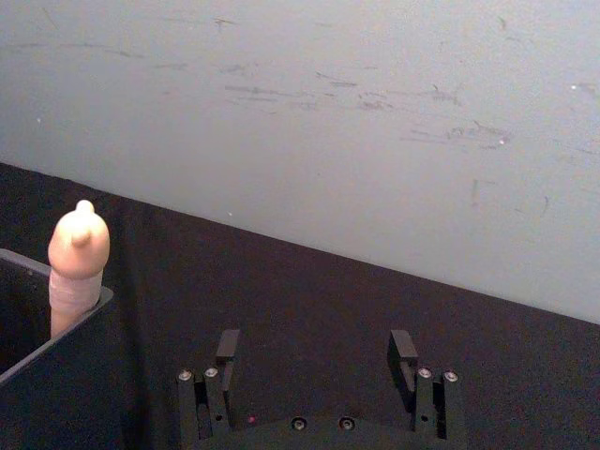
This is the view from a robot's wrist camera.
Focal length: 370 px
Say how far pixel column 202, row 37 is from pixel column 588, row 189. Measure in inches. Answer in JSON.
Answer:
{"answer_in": 15}
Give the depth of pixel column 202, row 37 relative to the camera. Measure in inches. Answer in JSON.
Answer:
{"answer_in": 15}
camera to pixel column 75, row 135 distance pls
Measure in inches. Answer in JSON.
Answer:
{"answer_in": 19}
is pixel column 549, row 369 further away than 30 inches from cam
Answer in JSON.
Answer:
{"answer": false}
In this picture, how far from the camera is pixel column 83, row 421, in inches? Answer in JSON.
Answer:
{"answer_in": 5}
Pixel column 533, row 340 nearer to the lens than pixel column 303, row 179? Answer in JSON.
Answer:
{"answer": true}
